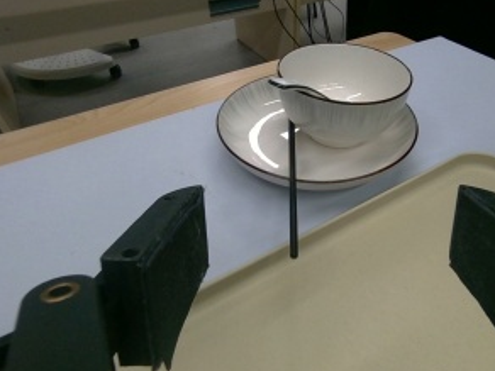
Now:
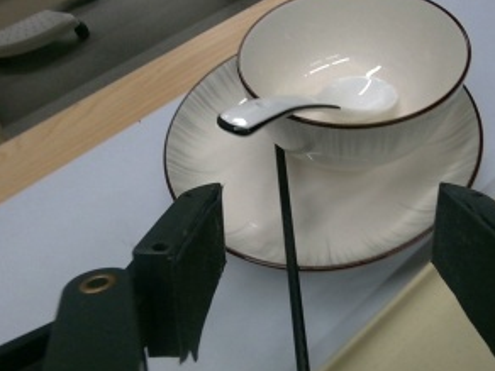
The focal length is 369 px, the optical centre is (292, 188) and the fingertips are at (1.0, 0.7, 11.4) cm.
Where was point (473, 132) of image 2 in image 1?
[412, 133]
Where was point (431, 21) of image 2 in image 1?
[391, 66]
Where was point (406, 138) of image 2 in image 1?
[369, 118]
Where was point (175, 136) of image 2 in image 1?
[225, 113]
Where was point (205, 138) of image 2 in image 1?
[242, 120]
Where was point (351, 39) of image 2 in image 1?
[346, 75]
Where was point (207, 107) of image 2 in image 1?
[245, 102]
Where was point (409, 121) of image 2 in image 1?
[372, 105]
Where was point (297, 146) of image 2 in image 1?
[305, 120]
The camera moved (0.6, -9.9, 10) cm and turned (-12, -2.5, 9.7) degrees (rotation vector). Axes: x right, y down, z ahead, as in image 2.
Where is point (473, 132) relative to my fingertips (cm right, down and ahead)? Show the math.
Match in image 1: (412, 133)
Lens distortion: small
Corrected for the turn = (412, 133) rotated by (12, 2.5, -9.7) degrees = (419, 26)
Parallax in y = 26 − 132 = -106 px
Pixels from centre = 26 − 188 = -162 px
Depth = (focal length × move down − pixels from centre × move ahead) ÷ parallax = (369 × (-9.9) − (-162) × 10) ÷ (-106) = (-3653.1 − (-1620)) ÷ (-106) = -2033.1 ÷ (-106) = 19.2 cm
Right of the camera = (x − centre x) × depth ÷ focal length = (473 − 292) × 19.2 ÷ 369 = 9.4 cm
Down from the camera = (y − centre y) × depth ÷ focal length = (132 − 188) × 19.2 ÷ 369 = -2.9 cm
From the fingertips = (right, down, depth) − fingertips = (9.4, -2.9, 19.2) − (1.0, 0.7, 11.4) = (8.4, -3.6, 7.8) cm
Between the fingers? no
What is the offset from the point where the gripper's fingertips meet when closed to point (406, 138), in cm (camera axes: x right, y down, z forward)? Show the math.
Match in image 1: (369, 118)
Lens distortion: small
Corrected for the turn = (369, 118) rotated by (12, 2.5, -9.7) degrees = (371, 18)
Parallax in y = 18 − 138 = -120 px
Pixels from centre = 18 − 188 = -170 px
Depth = (focal length × move down − pixels from centre × move ahead) ÷ parallax = (369 × (-9.9) − (-170) × 10) ÷ (-120) = (-3653.1 − (-1700)) ÷ (-120) = -1953.1 ÷ (-120) = 16.3 cm
Right of the camera = (x − centre x) × depth ÷ focal length = (406 − 292) × 16.3 ÷ 369 = 5.0 cm
Down from the camera = (y − centre y) × depth ÷ focal length = (138 − 188) × 16.3 ÷ 369 = -2.2 cm
From the fingertips = (right, down, depth) − fingertips = (5.0, -2.2, 16.3) − (1.0, 0.7, 11.4) = (4.0, -2.9, 4.9) cm
Between the fingers? no
